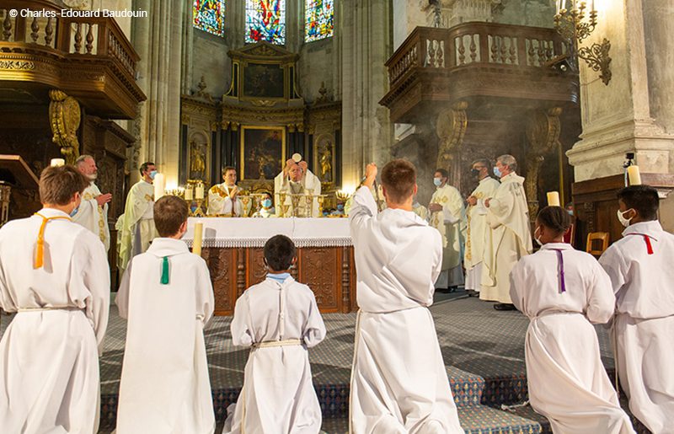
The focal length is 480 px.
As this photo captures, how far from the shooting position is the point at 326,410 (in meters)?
3.20

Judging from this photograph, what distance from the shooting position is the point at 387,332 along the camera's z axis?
8.57 ft

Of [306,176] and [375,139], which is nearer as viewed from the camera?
[306,176]

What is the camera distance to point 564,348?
279cm

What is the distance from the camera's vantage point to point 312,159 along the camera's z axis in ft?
63.1

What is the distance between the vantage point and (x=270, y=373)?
273 cm

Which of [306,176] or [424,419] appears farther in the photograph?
[306,176]

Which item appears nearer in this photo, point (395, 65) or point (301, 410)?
point (301, 410)

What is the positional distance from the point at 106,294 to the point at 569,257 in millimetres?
2568

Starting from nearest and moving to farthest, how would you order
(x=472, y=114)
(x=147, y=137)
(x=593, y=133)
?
(x=593, y=133), (x=472, y=114), (x=147, y=137)

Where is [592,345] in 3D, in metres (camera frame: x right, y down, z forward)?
(1.49, 0.75, 2.81)

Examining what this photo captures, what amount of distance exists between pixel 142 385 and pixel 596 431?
2.45 meters

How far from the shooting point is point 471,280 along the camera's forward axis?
7566 millimetres

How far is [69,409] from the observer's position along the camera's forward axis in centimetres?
237

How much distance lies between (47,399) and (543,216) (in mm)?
2857

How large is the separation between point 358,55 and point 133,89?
9.34m

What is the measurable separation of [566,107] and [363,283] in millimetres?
8396

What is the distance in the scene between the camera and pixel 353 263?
235 inches

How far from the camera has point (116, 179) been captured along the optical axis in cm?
1093

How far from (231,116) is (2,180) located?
16.3 metres

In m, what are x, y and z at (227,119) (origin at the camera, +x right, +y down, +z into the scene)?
(-4.28, -3.83, 18.89)

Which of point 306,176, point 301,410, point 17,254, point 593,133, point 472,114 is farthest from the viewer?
point 472,114

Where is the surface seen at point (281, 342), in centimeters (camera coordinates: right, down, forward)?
(-32, 72, 278)
